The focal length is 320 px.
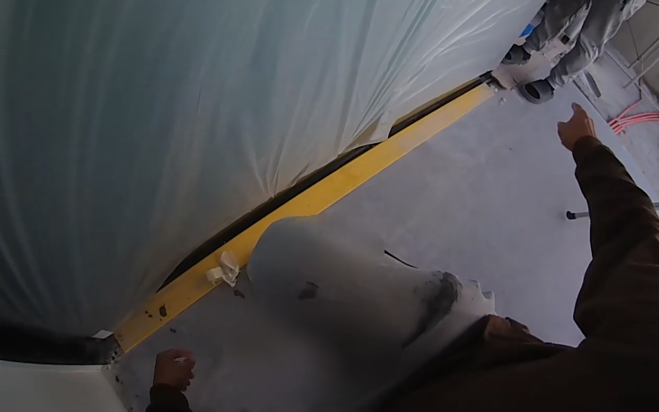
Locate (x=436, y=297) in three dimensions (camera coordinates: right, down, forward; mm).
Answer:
(124, 110, 353)

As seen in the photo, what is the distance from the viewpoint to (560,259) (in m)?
0.91

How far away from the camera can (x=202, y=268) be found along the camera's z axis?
711 millimetres

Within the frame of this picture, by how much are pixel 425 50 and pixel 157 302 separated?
2.812 feet

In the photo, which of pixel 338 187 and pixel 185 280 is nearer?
pixel 185 280

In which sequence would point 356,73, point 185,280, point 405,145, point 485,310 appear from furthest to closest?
point 405,145, point 185,280, point 356,73, point 485,310

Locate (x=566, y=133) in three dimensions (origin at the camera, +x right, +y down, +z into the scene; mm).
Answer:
(414, -128, 442)

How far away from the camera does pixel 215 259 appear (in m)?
0.73

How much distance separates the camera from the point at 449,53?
2.408 feet

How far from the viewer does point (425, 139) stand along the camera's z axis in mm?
1027

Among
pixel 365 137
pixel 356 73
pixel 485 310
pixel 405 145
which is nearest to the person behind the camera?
pixel 485 310

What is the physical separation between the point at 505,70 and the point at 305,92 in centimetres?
131.2

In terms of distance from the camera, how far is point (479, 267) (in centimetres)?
84.3

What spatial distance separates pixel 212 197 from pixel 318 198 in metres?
0.35

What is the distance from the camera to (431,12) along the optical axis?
1.664 feet

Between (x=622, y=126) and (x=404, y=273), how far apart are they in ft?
8.56

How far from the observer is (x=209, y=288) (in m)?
0.71

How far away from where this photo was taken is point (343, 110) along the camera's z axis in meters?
0.65

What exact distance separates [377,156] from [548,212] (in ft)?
2.25

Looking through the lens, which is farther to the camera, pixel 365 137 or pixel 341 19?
pixel 365 137

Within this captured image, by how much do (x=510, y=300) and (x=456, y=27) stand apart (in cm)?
77.6

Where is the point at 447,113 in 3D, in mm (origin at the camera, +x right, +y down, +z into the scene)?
(443, -354, 1122)
